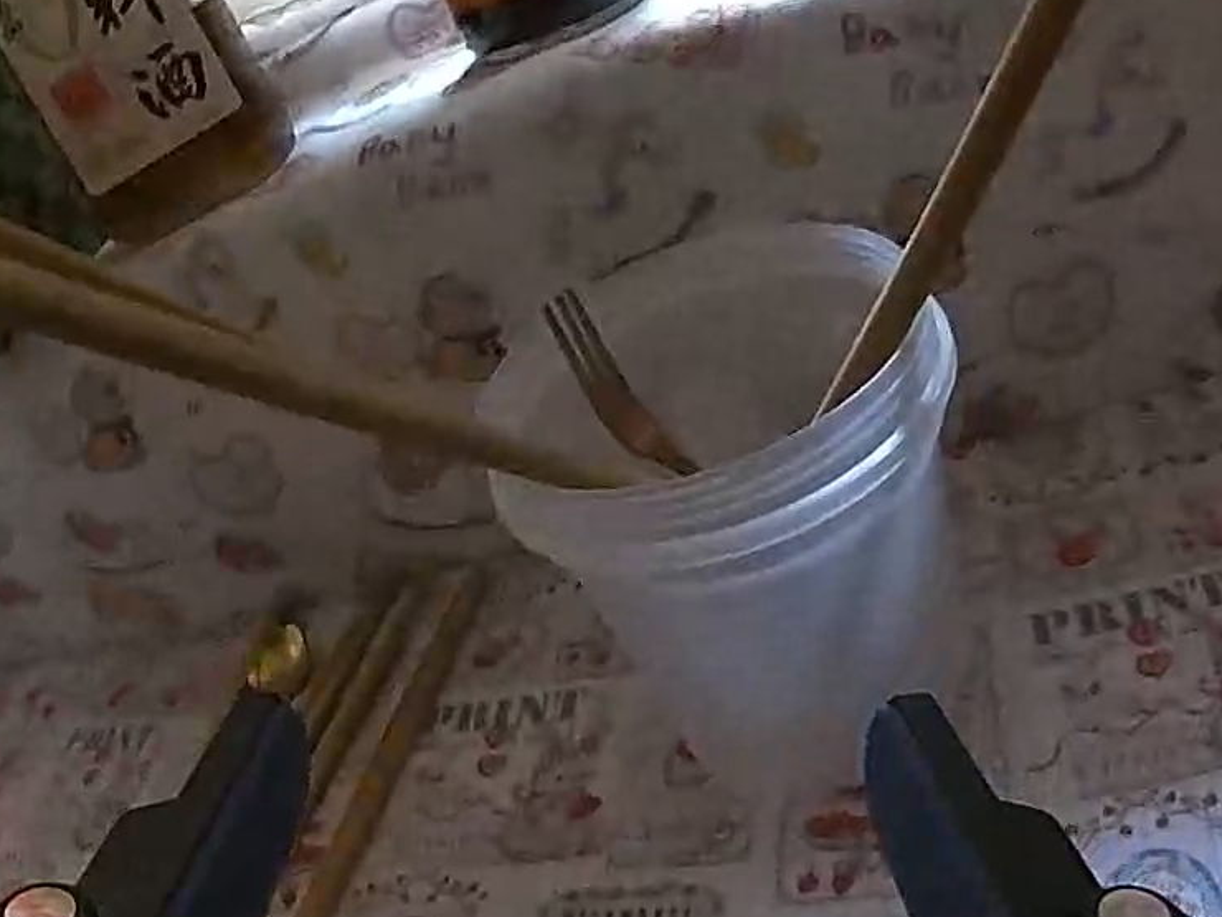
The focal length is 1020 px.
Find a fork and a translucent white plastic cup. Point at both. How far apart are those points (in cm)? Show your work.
Fork: pixel (603, 362), depth ≈ 22.6 cm
Translucent white plastic cup: pixel (776, 593), depth ≈ 18.1 cm
Offset across the image ≈ 5.5 cm
Depth offset = 22.6 − 18.1 = 4.5 cm
Total distance = √(offset across the image² + depth offset²) = √(5.5² + 4.5²) = 7.1 cm
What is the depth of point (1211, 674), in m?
0.199
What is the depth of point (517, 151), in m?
0.258
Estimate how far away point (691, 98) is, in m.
0.245
